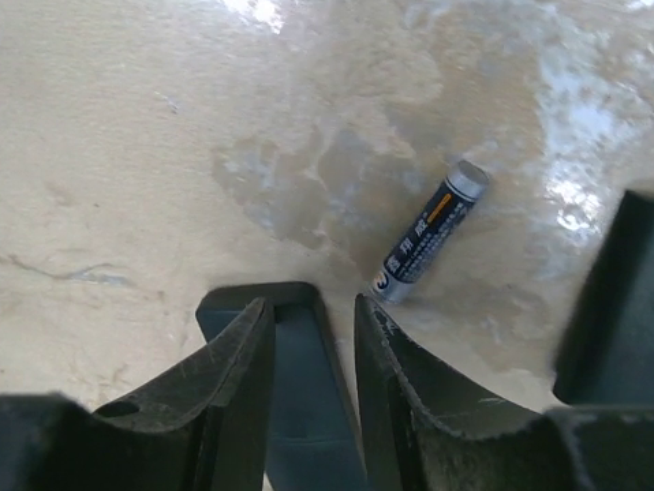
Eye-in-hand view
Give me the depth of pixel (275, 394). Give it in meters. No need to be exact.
Around 0.17 meters.

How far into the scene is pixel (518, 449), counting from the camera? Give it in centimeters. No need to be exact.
Approximately 4 centimeters.

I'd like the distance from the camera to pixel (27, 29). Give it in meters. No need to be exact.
Pixel (27, 29) sits about 0.14 meters away.

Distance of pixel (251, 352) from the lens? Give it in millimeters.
101 millimeters, roughly.

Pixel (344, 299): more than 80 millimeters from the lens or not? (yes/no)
yes

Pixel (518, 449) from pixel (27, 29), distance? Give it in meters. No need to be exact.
0.15 meters

